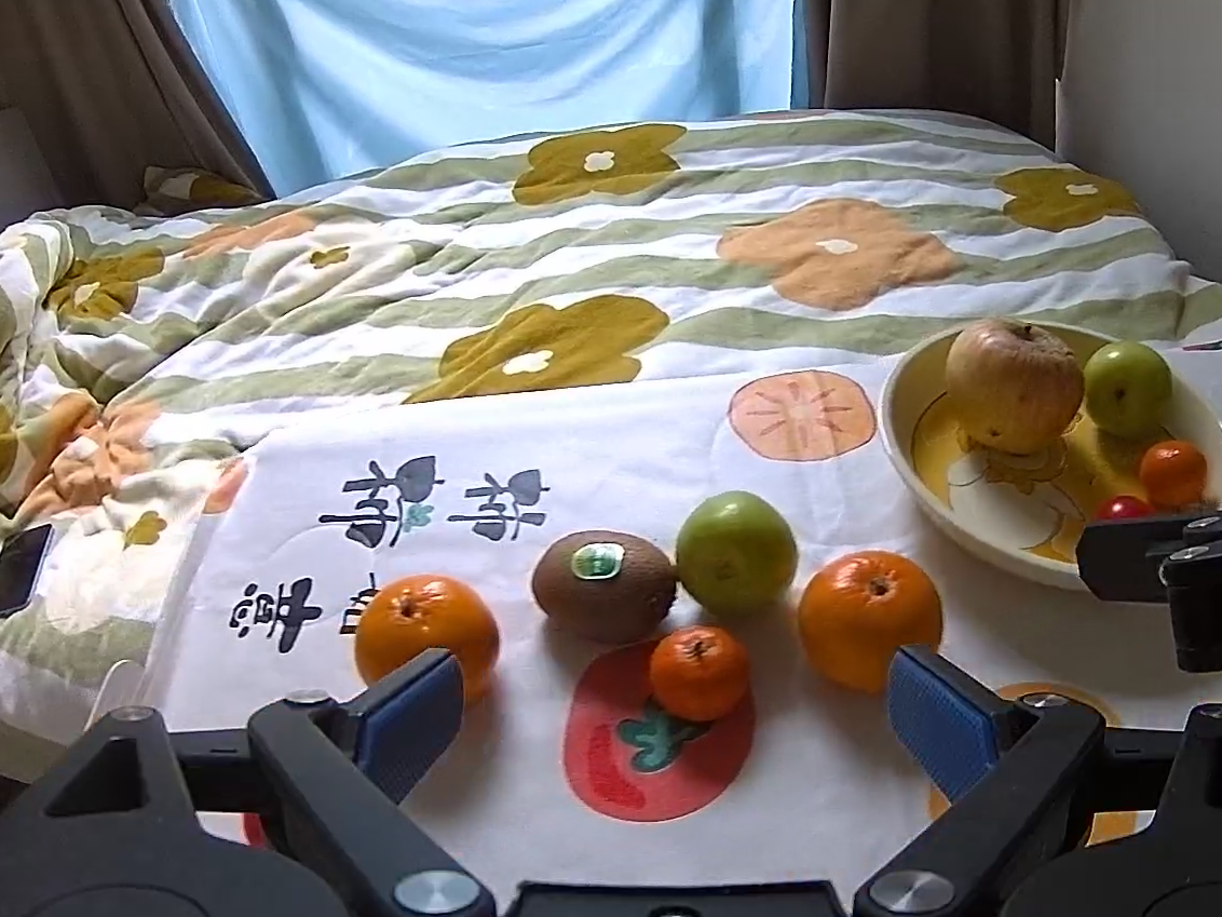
What is the distance between the camera and the yellow duck-print plate, in meters? It's 0.373 meters away.
Tell me if the kiwi would slide into a 0.04 meters opening without touching the sides. Return a boolean. False
Compute the norm of the vector from the kiwi at pixel 601,584 to the yellow duck-print plate at pixel 1015,511. Report lengths in meters. Close to 0.205 meters.
